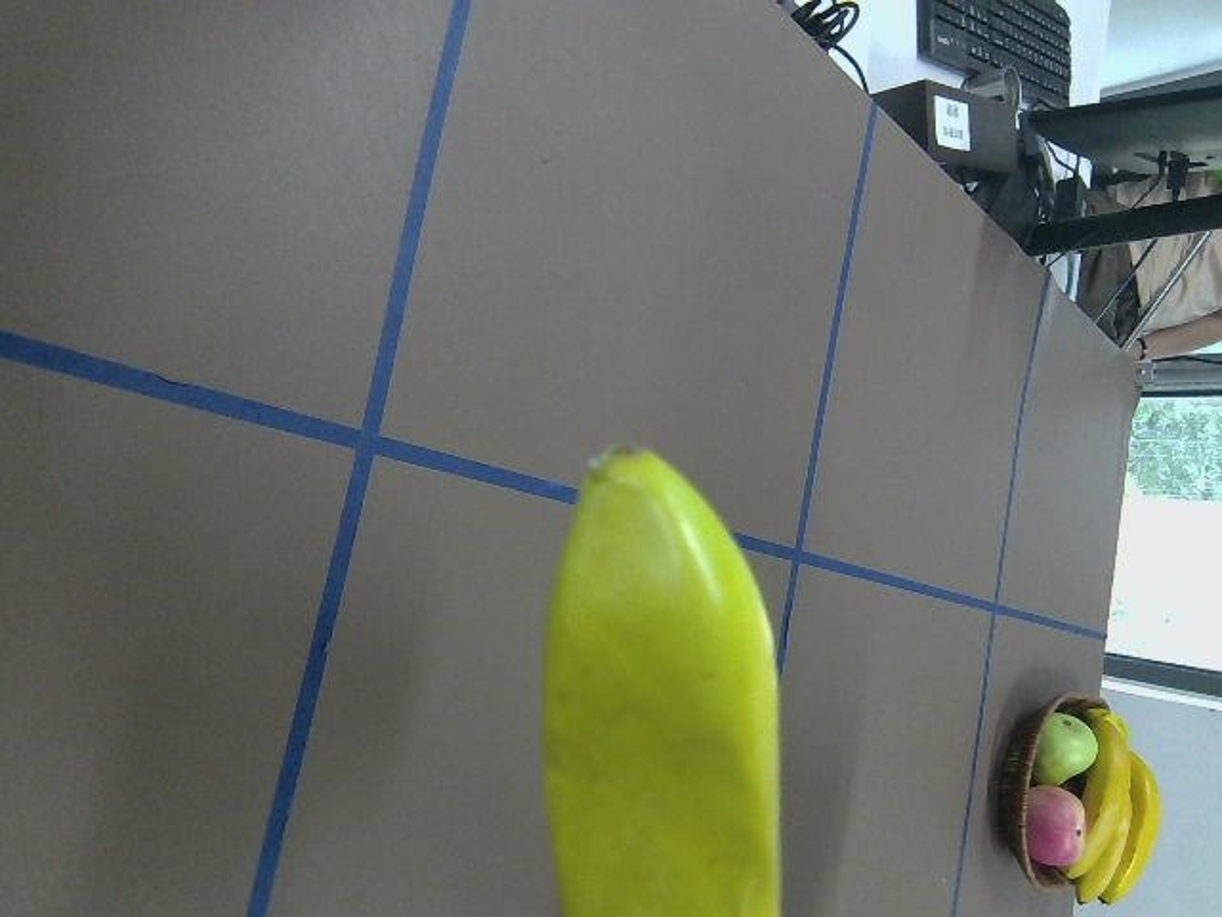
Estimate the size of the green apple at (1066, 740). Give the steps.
True span ≈ 7.2 cm
Endpoints: (1066, 715), (1066, 780)
Span in the image = 780 − 715 = 65 px
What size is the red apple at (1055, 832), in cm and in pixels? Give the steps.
True span ≈ 8.3 cm
Endpoints: (1055, 788), (1055, 866)
Span in the image = 866 − 788 = 78 px
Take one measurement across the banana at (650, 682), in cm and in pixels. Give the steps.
True span ≈ 3.4 cm
Endpoints: (547, 682), (776, 682)
Span in the image = 776 − 547 = 229 px
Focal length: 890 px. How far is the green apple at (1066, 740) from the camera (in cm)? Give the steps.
Depth = focal length × true span / span in the image = 890 × 7.2 / 65 = 98.6 cm
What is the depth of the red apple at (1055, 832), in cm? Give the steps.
Depth = focal length × true span / span in the image = 890 × 8.3 / 78 = 94.7 cm
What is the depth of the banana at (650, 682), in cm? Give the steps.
Depth = focal length × true span / span in the image = 890 × 3.4 / 229 = 13.2 cm
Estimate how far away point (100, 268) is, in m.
0.363
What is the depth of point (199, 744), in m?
0.398
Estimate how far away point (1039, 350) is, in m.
1.043
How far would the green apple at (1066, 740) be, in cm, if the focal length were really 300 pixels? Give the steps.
Depth = focal length × true span / span in the image = 300 × 7.2 / 65 = 33.2 cm
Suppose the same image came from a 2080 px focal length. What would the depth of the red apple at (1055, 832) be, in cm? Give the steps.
Depth = focal length × true span / span in the image = 2080 × 8.3 / 78 = 221.3 cm
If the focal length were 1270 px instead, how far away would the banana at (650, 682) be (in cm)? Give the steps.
Depth = focal length × true span / span in the image = 1270 × 3.4 / 229 = 18.9 cm
